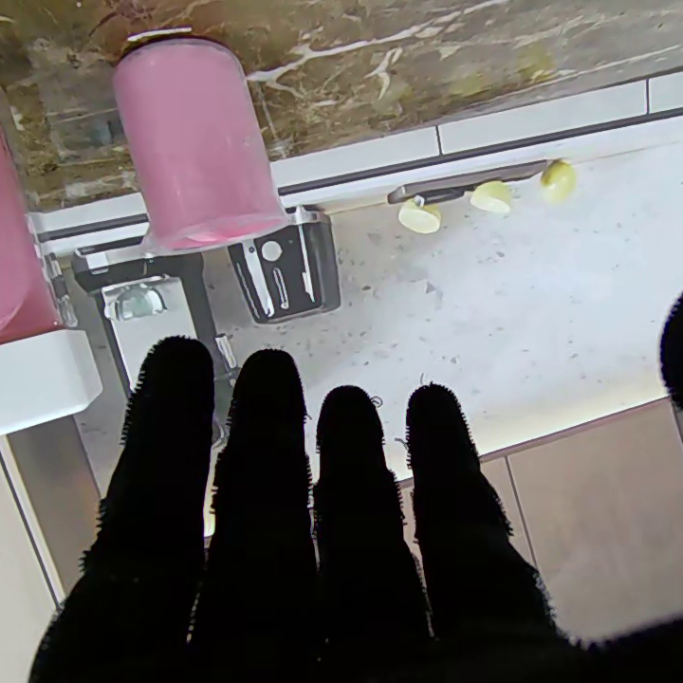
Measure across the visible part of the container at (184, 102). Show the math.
Physical span ≈ 5.6 cm
Edges: (131, 155), (258, 128)
Span in the image = √((258 - 131)² + (155 - 128)²) = 130 px
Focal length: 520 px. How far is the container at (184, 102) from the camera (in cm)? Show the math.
Depth = focal length · physical span / span in the image = 520 · 5.6 / 130 = 22.4 cm
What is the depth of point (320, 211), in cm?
54.3
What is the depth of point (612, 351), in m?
0.609
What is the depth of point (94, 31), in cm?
19.3
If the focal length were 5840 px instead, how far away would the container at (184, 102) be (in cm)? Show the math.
Depth = focal length · physical span / span in the image = 5840 · 5.6 / 130 = 251.6 cm
